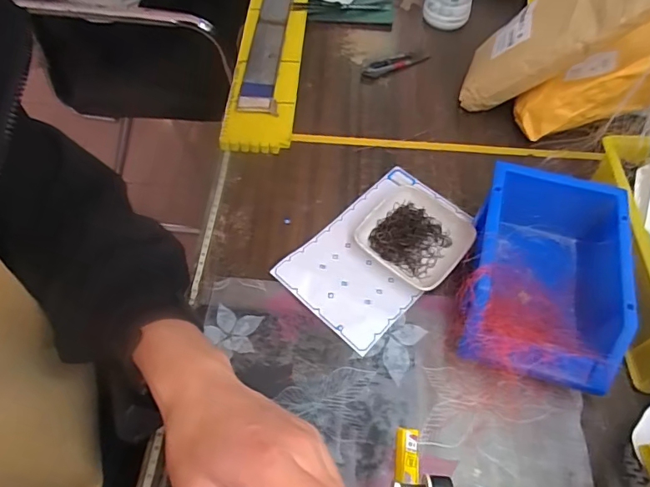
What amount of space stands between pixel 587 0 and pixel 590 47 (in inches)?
2.35

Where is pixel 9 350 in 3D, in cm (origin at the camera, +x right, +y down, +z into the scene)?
(-21.8, 7.4, 32.4)

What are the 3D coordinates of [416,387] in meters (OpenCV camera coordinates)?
(0.080, 0.125, 0.406)

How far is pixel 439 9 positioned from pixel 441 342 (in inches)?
19.25

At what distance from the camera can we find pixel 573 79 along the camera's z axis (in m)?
0.541

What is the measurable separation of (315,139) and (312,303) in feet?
0.707

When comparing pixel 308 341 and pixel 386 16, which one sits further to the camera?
pixel 386 16

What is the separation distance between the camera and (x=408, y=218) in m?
0.490

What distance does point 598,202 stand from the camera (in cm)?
43.1

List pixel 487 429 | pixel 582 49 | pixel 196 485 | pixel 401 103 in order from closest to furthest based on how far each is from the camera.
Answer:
pixel 196 485, pixel 487 429, pixel 582 49, pixel 401 103

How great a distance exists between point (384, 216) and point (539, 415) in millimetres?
231

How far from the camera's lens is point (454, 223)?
487 mm

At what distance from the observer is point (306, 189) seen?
1.686 ft

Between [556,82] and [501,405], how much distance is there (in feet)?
1.180

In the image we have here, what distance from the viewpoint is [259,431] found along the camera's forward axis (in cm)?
24.6

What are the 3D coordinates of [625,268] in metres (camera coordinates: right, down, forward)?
(0.247, 0.021, 0.384)

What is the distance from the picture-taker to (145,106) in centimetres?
94.5

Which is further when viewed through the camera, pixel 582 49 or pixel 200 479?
pixel 582 49

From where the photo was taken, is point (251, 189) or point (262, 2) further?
point (262, 2)

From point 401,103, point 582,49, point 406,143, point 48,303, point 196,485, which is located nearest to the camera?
point 196,485

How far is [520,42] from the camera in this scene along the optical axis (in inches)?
20.94

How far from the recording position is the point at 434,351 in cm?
42.3

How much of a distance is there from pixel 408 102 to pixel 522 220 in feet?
0.734
